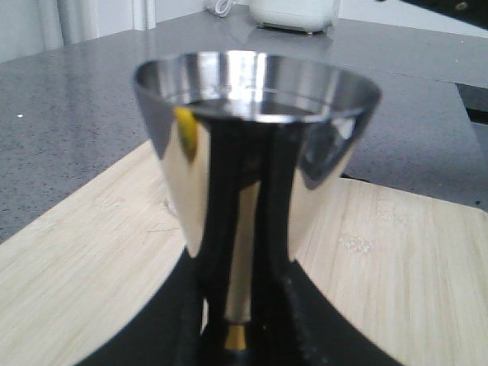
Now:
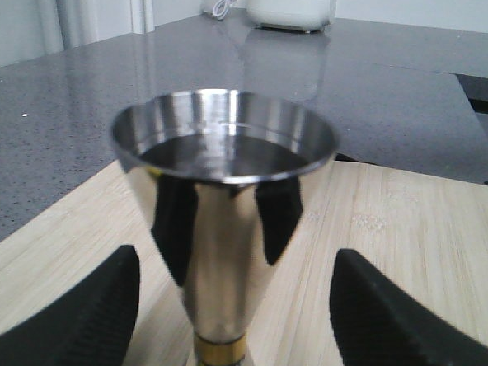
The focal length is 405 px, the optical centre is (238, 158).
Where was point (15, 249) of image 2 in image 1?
[0, 263]
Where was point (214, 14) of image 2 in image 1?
[217, 11]
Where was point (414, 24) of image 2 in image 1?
[418, 28]
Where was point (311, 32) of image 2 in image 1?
[313, 33]
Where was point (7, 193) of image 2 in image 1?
out of view
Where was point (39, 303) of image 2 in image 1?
[20, 322]
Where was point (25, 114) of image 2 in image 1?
[20, 115]
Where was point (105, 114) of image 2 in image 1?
[100, 117]
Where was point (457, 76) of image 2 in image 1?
[456, 85]
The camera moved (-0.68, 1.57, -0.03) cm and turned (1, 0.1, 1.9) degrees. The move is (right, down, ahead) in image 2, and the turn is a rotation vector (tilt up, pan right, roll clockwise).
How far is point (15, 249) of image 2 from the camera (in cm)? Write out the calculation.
Same point in image 1: (0, 263)
Lens distortion: small
Without the rotation = (0, 263) rotated by (-1, -0.1, -1.9) degrees = (2, 279)
Shift in y = 279 − 249 = 30 px
Pixels from centre = 279 − 158 = 121 px
Depth = (focal length × move down − pixels from centre × move ahead) ÷ shift = (405 × 1.57 − 121 × (-0.03)) ÷ 30 = (635.85 − (-3.63)) ÷ 30 = 639.48 ÷ 30 = 21.3 cm
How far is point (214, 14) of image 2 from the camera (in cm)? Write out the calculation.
Same point in image 1: (217, 11)
Lens distortion: small
Without the rotation = (217, 11) rotated by (-1, -0.1, -1.9) degrees = (212, 20)
Shift in y = 20 − 14 = 6 px, too small to triangulate
Depth ≈ 108.5 cm
